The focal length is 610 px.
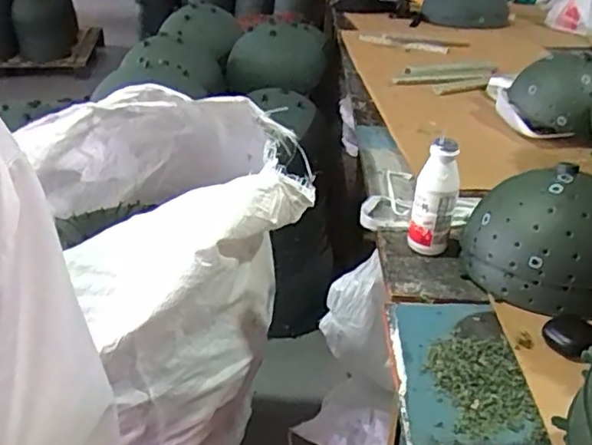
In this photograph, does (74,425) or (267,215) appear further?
(267,215)

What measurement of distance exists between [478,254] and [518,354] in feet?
0.487

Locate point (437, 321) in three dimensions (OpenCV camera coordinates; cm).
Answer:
(15.3, 10.7, 65.4)

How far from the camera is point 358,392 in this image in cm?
143.5

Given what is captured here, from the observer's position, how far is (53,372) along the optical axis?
0.322m

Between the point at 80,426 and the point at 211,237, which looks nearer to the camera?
the point at 80,426

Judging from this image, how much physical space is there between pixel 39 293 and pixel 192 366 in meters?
0.520

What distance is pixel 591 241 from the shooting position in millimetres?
644

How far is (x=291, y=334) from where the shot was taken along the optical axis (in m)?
1.777

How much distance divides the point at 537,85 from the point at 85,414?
1.065 metres

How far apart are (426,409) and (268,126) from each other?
0.584 m

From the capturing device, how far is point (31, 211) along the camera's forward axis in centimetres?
29.1

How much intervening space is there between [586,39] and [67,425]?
2.230m

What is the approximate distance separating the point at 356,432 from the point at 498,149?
2.036 ft

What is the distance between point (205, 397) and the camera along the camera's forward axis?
820 millimetres

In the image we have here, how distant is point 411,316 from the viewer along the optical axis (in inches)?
26.03

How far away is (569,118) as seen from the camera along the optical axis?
110.4cm

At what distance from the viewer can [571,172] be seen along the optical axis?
2.300 feet

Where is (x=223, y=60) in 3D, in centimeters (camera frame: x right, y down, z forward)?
(-24.2, -54.1, 202.5)

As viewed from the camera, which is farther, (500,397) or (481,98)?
(481,98)

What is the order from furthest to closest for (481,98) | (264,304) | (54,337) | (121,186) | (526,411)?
(481,98), (121,186), (264,304), (526,411), (54,337)

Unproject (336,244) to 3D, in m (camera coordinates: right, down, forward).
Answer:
(0.139, 0.075, 2.096)

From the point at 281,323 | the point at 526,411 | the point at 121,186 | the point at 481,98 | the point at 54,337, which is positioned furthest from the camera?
the point at 281,323
